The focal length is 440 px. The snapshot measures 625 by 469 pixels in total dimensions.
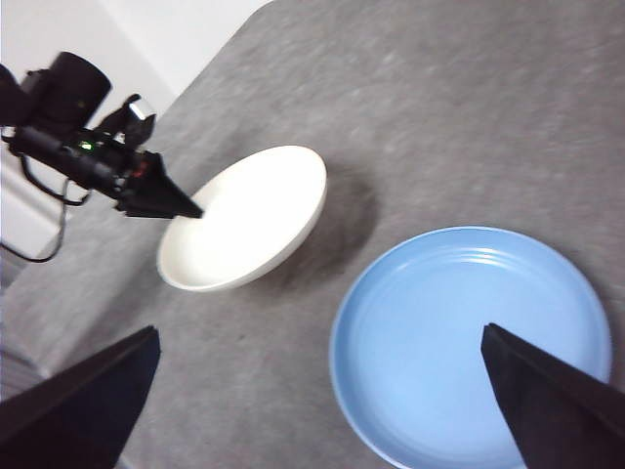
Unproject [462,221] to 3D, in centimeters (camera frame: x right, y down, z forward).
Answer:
(13.3, -1.1, 41.2)

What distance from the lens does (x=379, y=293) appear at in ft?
1.274

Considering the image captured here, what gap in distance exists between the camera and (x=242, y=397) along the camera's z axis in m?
0.406

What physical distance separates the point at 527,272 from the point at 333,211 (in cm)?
21.3

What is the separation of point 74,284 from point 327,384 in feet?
1.445

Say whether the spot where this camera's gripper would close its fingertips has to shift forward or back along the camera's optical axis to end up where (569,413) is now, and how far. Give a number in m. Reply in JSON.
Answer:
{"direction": "back", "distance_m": 0.038}

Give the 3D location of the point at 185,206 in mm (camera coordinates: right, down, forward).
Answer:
(-149, -29, 487)

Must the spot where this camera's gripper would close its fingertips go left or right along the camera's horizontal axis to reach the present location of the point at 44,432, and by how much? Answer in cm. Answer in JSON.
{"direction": "left", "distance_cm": 5.1}

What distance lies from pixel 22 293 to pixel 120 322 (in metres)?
0.254

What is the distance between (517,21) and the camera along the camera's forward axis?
1.784 feet

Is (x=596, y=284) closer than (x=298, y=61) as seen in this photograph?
Yes

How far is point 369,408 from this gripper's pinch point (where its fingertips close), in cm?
24.3

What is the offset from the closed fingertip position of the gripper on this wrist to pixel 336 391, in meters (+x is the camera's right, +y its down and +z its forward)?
(0.012, 0.094, 0.222)

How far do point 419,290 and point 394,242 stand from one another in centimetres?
6.6

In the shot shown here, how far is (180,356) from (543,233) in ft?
1.222

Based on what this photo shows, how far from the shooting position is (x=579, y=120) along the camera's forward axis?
42.1 centimetres

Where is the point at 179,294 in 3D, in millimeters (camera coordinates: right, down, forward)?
(-168, 73, 524)

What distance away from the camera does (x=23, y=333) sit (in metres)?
0.615

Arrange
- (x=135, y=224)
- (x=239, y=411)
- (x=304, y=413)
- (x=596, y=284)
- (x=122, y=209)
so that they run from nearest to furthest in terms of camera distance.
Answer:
1. (x=596, y=284)
2. (x=304, y=413)
3. (x=239, y=411)
4. (x=122, y=209)
5. (x=135, y=224)

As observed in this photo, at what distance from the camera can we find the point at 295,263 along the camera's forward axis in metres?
0.470

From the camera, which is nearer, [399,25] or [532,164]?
[532,164]

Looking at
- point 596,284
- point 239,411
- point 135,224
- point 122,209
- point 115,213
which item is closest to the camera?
point 596,284

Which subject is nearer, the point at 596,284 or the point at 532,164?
the point at 596,284

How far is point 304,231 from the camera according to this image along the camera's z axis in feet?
1.309

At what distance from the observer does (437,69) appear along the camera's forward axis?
55.8 centimetres

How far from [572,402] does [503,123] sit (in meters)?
0.428

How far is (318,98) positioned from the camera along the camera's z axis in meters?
0.638
